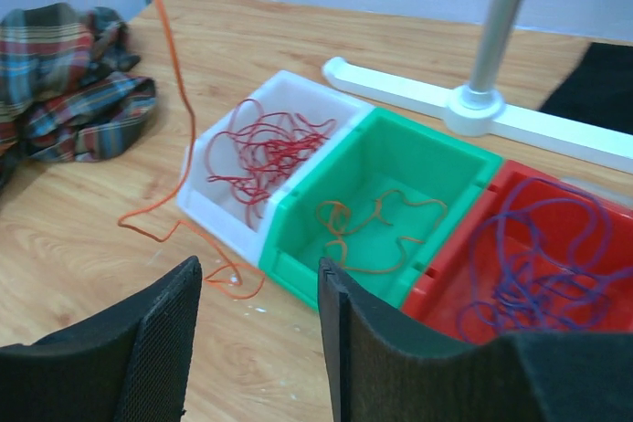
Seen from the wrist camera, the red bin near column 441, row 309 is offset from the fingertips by 143 mm right.
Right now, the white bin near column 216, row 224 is 231 mm from the gripper tips.
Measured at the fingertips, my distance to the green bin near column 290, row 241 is 197 mm.
